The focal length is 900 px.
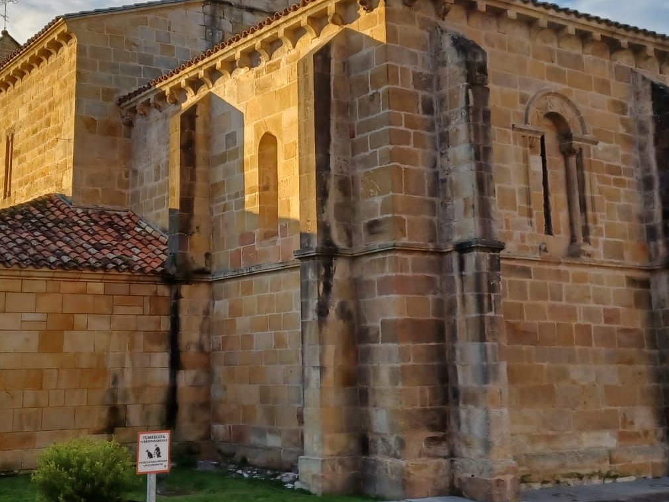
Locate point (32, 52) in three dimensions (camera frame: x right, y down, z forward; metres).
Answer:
(-6.94, -4.53, 20.04)

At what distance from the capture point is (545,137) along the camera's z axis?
14.7 meters

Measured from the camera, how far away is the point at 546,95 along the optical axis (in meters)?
14.6

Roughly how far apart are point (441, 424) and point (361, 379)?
3.98 ft

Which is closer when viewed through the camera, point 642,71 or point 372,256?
point 372,256

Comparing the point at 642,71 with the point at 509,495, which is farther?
the point at 642,71

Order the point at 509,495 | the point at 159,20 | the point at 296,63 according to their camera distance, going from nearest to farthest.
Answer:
the point at 509,495 < the point at 296,63 < the point at 159,20

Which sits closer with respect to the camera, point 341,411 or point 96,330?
point 341,411

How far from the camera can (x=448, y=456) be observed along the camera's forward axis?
12.5 meters

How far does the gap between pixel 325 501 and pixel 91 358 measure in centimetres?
538

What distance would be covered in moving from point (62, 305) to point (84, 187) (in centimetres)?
424

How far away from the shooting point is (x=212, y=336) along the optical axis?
1631 cm

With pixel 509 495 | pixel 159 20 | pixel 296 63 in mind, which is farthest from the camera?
pixel 159 20

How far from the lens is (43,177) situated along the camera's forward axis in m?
19.8

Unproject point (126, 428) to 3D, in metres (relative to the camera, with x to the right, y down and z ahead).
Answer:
(-3.53, 2.97, 15.47)

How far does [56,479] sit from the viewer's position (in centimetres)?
785

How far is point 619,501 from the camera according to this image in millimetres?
12634

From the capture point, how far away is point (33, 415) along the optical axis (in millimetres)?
14424

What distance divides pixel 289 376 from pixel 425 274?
3130 mm

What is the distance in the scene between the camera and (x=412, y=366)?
12332mm

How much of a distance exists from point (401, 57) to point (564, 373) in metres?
5.34

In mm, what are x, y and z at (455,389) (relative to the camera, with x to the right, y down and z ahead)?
(1597, 1819, 12483)

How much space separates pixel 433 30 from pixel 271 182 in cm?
389
